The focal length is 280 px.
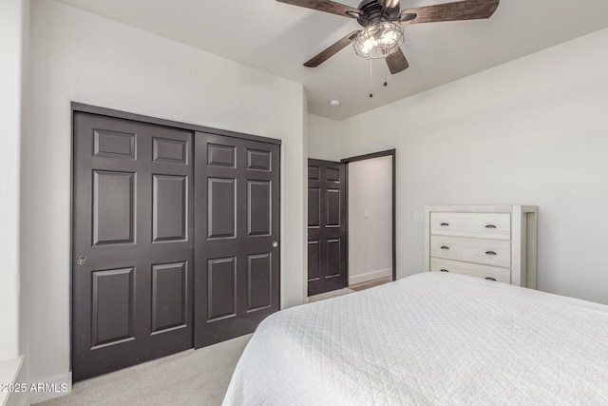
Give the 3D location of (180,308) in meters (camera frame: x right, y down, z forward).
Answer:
(-1.06, 0.90, 2.39)

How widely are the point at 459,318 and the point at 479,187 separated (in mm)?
2019

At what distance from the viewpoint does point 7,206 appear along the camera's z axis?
1573 millimetres

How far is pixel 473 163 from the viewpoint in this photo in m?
2.88

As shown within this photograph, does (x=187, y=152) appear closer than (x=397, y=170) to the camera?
Yes

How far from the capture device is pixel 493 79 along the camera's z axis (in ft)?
8.96

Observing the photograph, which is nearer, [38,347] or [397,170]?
[38,347]

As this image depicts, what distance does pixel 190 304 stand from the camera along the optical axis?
2.44 meters

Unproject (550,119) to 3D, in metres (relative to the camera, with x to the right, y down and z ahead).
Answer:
(2.12, -0.72, 2.39)

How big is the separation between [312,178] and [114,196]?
2.42m

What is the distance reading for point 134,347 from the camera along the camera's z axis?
2.18 meters

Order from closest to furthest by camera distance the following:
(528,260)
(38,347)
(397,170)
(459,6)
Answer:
(459,6)
(38,347)
(528,260)
(397,170)

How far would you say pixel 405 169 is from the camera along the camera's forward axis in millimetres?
3492

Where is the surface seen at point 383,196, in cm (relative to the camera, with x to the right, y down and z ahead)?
(137, -11, 480)

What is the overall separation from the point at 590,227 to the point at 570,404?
2.17 meters

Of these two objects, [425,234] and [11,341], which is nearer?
[11,341]

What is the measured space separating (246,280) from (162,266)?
79 cm

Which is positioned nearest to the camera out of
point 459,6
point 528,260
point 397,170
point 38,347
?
point 459,6

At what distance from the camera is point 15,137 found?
1.59 metres

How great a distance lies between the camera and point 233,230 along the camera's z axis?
2678mm

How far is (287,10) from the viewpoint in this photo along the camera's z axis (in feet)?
6.47

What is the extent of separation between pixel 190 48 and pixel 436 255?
300 centimetres

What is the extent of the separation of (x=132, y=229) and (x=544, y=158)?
11.5 ft
